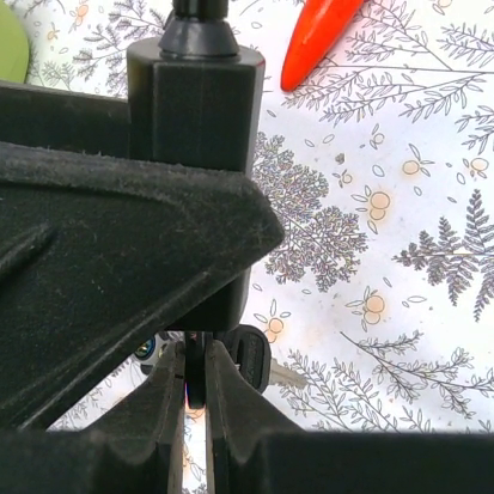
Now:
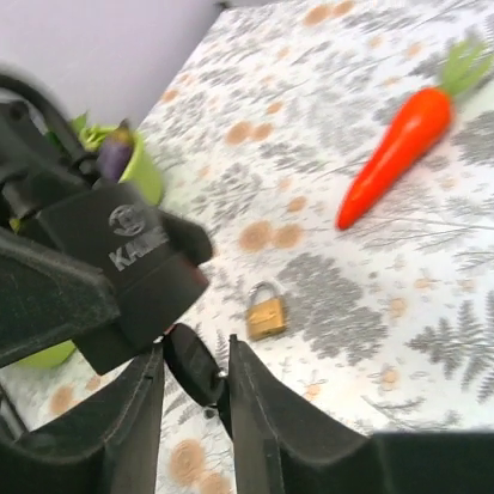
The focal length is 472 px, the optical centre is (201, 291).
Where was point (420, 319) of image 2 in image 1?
[412, 222]
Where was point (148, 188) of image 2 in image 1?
[4, 47]
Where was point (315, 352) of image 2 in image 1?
[272, 274]
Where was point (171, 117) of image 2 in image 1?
out of view
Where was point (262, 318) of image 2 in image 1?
hidden
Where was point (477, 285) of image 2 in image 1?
[493, 165]
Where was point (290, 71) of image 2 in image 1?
out of view
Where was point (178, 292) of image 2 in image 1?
moved
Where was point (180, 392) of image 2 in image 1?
hidden
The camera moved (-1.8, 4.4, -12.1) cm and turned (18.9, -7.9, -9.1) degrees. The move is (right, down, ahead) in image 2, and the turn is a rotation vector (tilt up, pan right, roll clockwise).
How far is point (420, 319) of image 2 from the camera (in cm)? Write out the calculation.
In image 1: (412, 222)
Lens distortion: small
Corrected for the turn = (412, 222) rotated by (-18.9, 7.9, 9.1) degrees = (497, 423)
Disparity in y = 423 - 319 = 104 px
Pixels from centre = 423 - 291 = 132 px
Depth = (focal length · move down - pixels from centre · move ahead) / disparity = (472 · 4.4 - 132 · (-12.1)) / 104 = (2076.8 - (-1597.2)) / 104 = 3674 / 104 = 35.3 cm
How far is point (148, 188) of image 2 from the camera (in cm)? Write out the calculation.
In image 1: (4, 47)
Lens distortion: small
Corrected for the turn = (4, 47) rotated by (-18.9, 7.9, 9.1) degrees = (117, 208)
Disparity in x = 117 - 148 = -31 px
Pixels from centre = 117 - 201 = -84 px
Depth = (focal length · move right - pixels from centre · move ahead) / disparity = (472 · (-1.8) - (-84) · (-12.1)) / (-31) = (-849.6 - 1016.4) / (-31) = -1866 / (-31) = 60.2 cm
